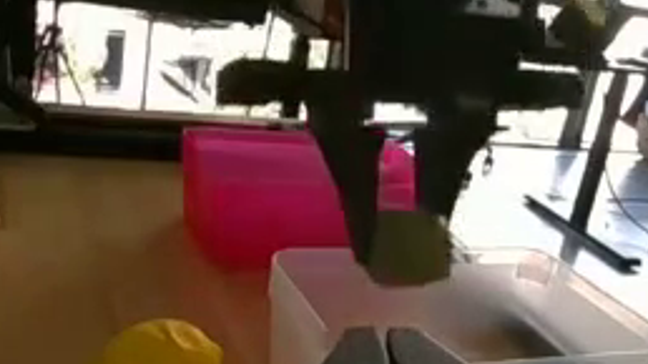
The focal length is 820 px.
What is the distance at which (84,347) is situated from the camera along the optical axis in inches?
17.21

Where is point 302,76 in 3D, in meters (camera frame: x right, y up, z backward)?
(-0.010, 0.048, -0.383)

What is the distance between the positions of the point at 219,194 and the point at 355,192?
0.507 ft

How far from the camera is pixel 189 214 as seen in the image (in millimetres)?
616

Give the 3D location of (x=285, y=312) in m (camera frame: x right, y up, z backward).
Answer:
(-0.020, -0.066, -0.411)

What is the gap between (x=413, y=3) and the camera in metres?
0.376

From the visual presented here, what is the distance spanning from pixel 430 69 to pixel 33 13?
2.549 feet

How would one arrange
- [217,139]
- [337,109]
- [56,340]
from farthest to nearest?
[217,139]
[56,340]
[337,109]

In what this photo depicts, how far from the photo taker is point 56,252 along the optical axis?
544 millimetres

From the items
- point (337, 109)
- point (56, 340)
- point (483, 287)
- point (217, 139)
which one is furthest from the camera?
point (217, 139)

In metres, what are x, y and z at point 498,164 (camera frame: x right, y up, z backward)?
(0.869, 0.083, -4.098)

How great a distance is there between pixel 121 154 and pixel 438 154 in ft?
1.372

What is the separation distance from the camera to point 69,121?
2.507 ft

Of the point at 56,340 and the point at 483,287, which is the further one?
the point at 483,287

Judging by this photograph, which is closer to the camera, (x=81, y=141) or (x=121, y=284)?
(x=121, y=284)

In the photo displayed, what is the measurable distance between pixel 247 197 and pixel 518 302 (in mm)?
187

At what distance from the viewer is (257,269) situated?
1.865 ft

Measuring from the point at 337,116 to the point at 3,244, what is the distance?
0.898 ft

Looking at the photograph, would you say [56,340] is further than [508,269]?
No

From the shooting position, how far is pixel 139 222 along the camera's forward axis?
2.025 feet

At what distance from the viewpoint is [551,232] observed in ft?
11.102

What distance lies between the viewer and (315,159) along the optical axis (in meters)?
0.677

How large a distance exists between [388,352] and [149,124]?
2.396 ft
